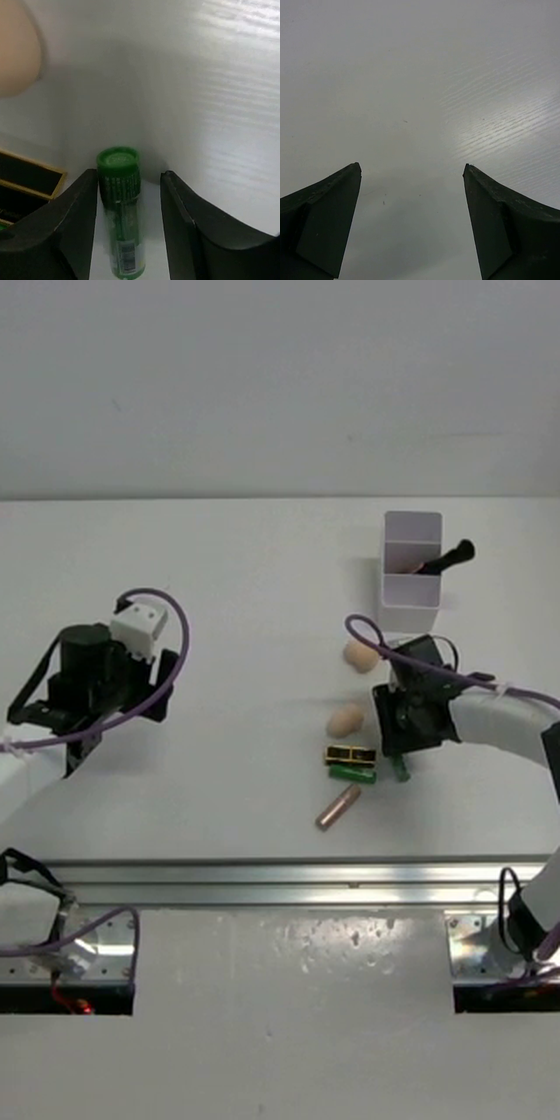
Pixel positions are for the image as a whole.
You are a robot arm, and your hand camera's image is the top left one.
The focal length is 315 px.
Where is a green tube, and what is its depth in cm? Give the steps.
Location: (120, 214)
Edges: (105, 215), (139, 212)
Apparent size = √((139 − 105)² + (215 − 212)²) = 34 px
Real size ≈ 1.5 cm
Depth = focal length × real size / apparent size = 315 × 1.5 / 34 = 13.9 cm
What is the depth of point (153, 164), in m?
0.147
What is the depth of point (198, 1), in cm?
11.8
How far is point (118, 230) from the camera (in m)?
0.142
